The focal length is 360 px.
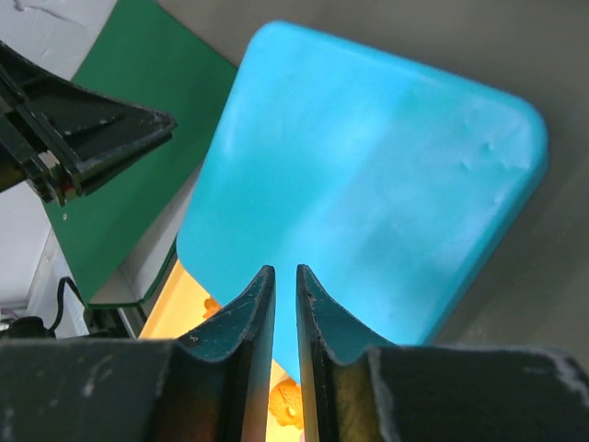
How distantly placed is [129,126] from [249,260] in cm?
12.7

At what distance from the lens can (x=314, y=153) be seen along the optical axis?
0.204m

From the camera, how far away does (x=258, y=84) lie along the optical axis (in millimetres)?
230

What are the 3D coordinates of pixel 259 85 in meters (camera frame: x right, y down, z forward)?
(-0.023, -0.089, 0.230)

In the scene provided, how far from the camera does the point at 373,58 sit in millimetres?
183

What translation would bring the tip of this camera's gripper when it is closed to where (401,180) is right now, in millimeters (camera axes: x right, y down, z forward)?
(55, -41, 22)

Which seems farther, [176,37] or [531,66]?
[176,37]

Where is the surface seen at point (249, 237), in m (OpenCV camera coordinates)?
(-0.029, 0.008, 0.233)

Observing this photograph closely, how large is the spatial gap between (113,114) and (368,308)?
21.1 centimetres

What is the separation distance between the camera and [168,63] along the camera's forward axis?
0.400 m

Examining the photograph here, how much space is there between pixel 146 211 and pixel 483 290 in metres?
0.303

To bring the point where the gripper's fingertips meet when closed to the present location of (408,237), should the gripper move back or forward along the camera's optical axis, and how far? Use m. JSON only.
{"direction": "forward", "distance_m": 0.022}

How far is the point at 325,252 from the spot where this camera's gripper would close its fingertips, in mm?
55

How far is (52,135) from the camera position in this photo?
0.214 meters

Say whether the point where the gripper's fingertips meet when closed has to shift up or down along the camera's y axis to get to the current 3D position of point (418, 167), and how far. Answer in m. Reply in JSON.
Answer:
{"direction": "up", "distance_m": 0.046}

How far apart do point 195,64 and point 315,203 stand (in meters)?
0.259

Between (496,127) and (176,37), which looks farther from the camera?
(176,37)

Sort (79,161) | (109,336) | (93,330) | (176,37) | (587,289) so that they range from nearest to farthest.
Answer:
(587,289), (79,161), (176,37), (109,336), (93,330)

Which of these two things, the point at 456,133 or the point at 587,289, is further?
the point at 587,289

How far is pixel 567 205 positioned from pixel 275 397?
23.3 cm

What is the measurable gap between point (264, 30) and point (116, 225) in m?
0.253

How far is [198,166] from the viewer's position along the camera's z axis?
34.4 centimetres

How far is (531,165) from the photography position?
0.143 metres

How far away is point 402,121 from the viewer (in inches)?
6.71

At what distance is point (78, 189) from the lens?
240 millimetres

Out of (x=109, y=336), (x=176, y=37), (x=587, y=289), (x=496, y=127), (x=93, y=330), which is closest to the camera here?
(x=496, y=127)

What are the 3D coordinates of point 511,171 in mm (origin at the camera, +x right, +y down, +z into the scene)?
(88, -21, 146)
